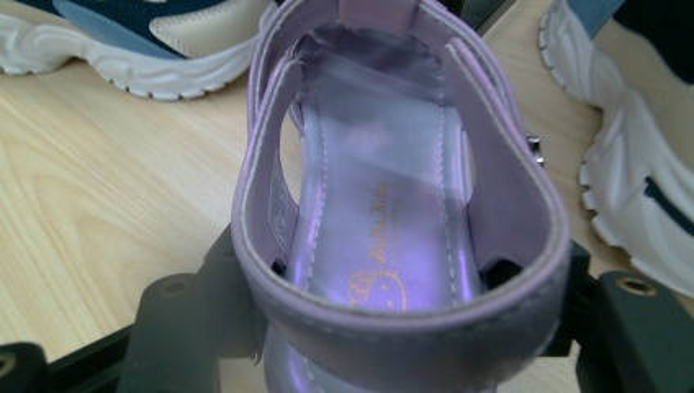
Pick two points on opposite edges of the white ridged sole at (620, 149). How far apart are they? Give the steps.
Physical size ≈ 3.6 cm
Opposite edges: (580, 175), (656, 127)
Size in the image = √((656 − 580)² + (175 − 127)²) = 90 px
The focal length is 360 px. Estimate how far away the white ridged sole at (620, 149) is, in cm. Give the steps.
Depth = focal length × physical size / size in the image = 360 × 3.6 / 90 = 14.4 cm
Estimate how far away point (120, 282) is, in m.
0.15
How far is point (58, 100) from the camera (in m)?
0.21
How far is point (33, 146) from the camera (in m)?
0.19
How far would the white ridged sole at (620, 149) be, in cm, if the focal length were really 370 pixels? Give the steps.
Depth = focal length × physical size / size in the image = 370 × 3.6 / 90 = 14.8 cm
